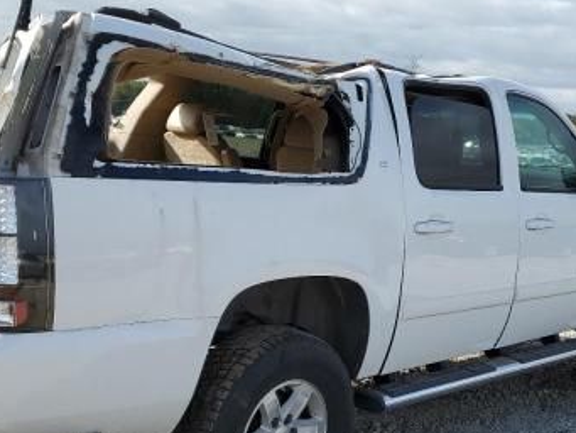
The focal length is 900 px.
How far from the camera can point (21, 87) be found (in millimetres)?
3076

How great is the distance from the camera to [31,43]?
3.15 meters

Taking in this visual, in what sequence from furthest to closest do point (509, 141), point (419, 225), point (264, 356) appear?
point (509, 141)
point (419, 225)
point (264, 356)

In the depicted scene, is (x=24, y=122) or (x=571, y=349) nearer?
(x=24, y=122)

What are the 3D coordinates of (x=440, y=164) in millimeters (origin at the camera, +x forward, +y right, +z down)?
(4597, 772, -260)

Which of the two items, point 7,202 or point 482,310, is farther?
point 482,310

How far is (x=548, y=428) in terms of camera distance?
5518 millimetres

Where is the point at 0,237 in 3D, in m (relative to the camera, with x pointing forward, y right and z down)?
(2.93, -0.92, 0.07)

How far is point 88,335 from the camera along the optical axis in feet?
10.1

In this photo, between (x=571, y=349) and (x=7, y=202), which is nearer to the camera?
(x=7, y=202)

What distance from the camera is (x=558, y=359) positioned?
5.50 meters

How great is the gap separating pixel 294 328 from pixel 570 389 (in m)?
3.27

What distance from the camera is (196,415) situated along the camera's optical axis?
355 cm

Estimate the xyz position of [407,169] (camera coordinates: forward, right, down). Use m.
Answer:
(4.33, 0.57, -0.22)

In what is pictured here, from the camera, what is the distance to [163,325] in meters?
3.29

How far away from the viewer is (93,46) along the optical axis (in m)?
3.16

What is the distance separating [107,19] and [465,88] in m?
2.39

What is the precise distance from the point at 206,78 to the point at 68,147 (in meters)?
1.01

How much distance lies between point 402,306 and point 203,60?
1.56m

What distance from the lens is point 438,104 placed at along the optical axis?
476 cm

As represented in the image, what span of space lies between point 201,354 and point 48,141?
38.5 inches

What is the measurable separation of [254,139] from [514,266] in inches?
62.6

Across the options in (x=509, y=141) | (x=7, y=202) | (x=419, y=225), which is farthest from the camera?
(x=509, y=141)
